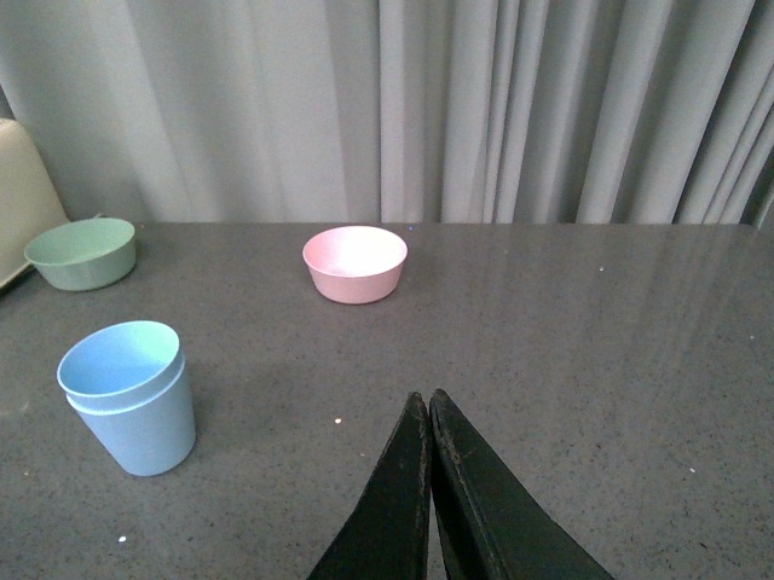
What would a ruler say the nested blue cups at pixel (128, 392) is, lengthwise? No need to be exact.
113 mm.
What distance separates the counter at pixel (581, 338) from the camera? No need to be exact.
493 mm.
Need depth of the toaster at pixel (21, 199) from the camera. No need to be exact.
603 mm.
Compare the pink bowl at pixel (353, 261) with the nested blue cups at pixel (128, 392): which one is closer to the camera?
The nested blue cups.
